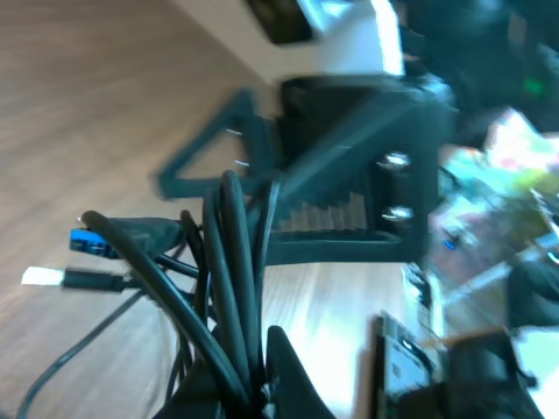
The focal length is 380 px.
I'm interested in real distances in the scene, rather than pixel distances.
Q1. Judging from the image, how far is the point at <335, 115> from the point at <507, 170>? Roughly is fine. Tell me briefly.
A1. It comes to 239 cm.

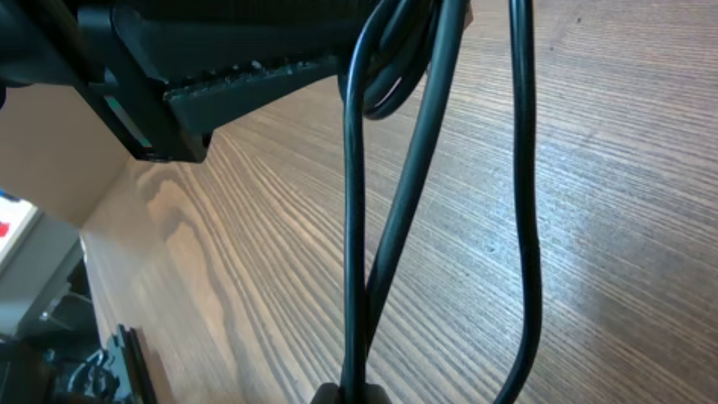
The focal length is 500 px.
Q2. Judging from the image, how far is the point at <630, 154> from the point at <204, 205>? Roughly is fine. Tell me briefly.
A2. It comes to 44 cm.

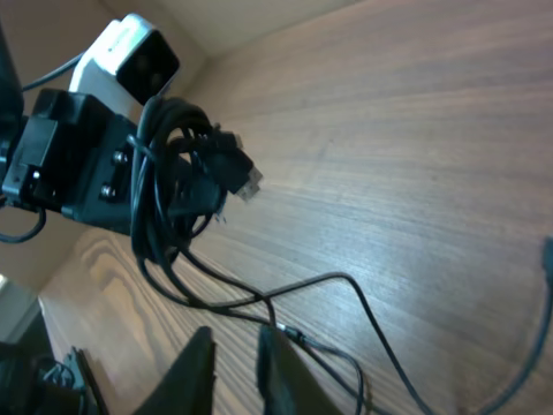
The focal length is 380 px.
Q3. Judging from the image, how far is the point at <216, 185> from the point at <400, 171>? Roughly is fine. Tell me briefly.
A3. It comes to 24 cm.

